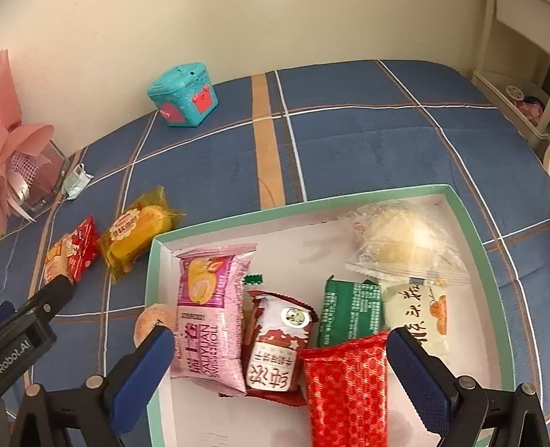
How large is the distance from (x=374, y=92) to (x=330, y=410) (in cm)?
39.7

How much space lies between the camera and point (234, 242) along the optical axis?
0.780 ft

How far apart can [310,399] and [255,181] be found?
8.53 inches

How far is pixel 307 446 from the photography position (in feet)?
0.447

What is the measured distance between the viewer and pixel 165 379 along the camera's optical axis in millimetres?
178

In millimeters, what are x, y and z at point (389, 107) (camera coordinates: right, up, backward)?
(159, 167, -306)

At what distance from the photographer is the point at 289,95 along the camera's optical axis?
354mm

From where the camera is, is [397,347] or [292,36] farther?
[292,36]

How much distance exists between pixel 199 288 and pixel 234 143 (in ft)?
0.707

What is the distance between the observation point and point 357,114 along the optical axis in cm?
30.4

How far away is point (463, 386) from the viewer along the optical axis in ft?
0.170

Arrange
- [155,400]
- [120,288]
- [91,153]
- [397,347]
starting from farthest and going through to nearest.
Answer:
[91,153] > [120,288] > [155,400] > [397,347]

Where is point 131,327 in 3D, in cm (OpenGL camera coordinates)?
(-14.9, -10.2, -21.6)

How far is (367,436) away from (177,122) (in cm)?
44.7

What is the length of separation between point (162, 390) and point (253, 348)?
4.23 inches

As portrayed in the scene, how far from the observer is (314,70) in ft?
1.293

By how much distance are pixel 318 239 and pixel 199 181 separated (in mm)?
159

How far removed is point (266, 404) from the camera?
0.160 meters

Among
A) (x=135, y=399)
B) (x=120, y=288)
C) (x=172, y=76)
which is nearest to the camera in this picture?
(x=135, y=399)

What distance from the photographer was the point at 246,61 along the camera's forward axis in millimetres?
395

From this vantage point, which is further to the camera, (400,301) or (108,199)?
(108,199)

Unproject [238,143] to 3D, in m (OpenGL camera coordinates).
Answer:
(-0.046, 0.103, -0.312)

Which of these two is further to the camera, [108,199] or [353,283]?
[108,199]
